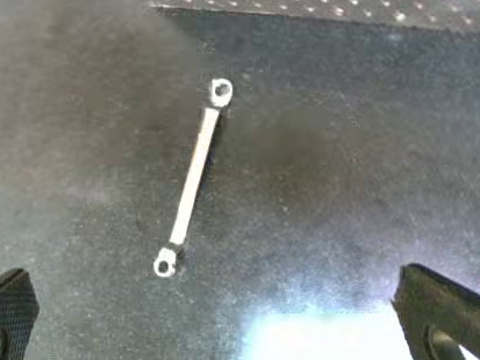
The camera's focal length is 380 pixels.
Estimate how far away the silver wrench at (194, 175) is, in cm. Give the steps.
Real size ≈ 20.5 cm
Endpoints: (162, 277), (225, 78)
Size in pixels = sqrt((225 - 162)^2 + (277 - 78)^2) = 209 px
Depth = focal length * real size / size in pixels = 380 * 20.5 / 209 = 37.3 cm
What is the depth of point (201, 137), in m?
0.379
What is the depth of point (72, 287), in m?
0.379
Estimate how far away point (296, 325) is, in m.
0.307
